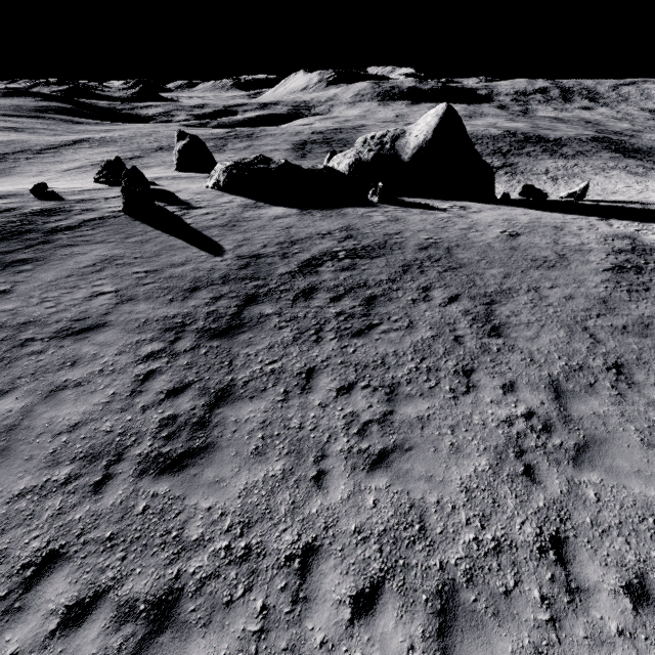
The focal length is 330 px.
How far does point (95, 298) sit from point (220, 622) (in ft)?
33.8

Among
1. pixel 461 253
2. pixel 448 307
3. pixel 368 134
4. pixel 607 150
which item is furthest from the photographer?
pixel 607 150

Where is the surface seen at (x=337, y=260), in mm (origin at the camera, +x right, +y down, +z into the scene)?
(405, -2794, 13648)

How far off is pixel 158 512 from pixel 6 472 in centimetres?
330

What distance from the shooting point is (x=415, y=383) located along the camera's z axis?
830cm

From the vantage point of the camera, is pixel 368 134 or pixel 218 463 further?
pixel 368 134

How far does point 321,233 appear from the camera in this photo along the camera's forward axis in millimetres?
15875

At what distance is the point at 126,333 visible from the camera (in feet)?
31.7

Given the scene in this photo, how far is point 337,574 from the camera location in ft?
16.6

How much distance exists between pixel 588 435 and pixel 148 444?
9.43 m

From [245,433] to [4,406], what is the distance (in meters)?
5.69

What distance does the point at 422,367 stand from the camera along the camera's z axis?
873 cm

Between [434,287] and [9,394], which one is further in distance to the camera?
[434,287]

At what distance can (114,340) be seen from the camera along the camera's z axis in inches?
370

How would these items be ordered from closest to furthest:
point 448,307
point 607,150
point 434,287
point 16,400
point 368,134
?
point 16,400
point 448,307
point 434,287
point 368,134
point 607,150

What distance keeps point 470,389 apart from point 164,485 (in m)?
7.06

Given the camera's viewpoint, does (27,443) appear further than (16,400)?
No

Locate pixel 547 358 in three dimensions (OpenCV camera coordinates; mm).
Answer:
(6069, 863, 9055)

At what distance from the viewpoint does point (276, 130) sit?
72.8 metres

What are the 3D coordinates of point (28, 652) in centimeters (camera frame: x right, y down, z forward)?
(-399, 433, 436)

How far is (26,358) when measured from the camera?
874 cm

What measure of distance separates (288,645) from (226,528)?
187 centimetres

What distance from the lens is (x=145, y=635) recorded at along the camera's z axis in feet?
14.8
